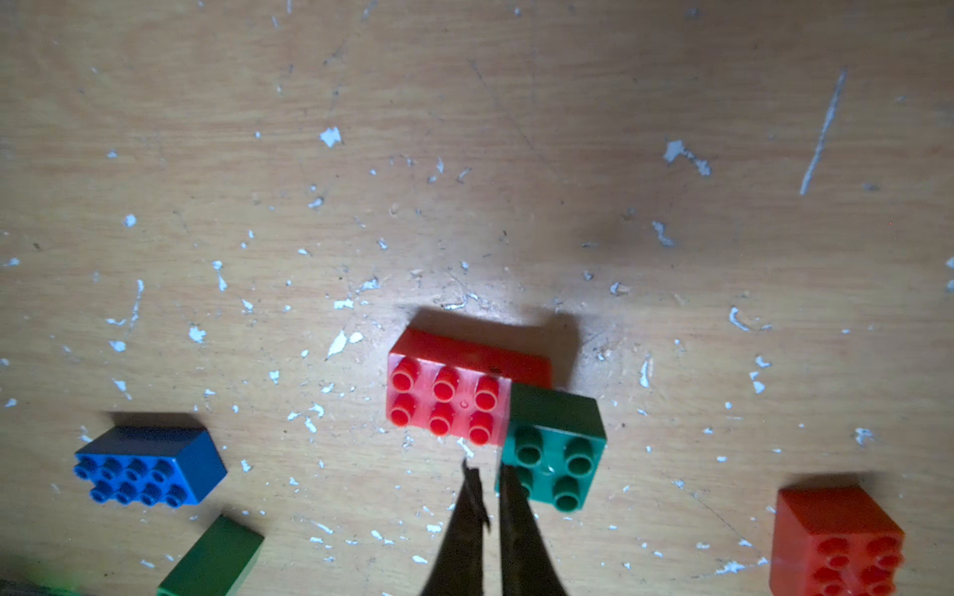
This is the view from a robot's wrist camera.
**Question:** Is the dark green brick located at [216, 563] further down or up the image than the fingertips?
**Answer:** down

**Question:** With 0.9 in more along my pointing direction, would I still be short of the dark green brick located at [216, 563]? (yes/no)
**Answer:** yes

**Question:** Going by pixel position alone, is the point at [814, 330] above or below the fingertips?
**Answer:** above

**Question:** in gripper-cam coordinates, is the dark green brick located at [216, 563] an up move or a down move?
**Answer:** down

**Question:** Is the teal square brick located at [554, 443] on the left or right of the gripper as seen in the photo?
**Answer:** right

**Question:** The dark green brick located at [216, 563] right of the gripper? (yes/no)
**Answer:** no

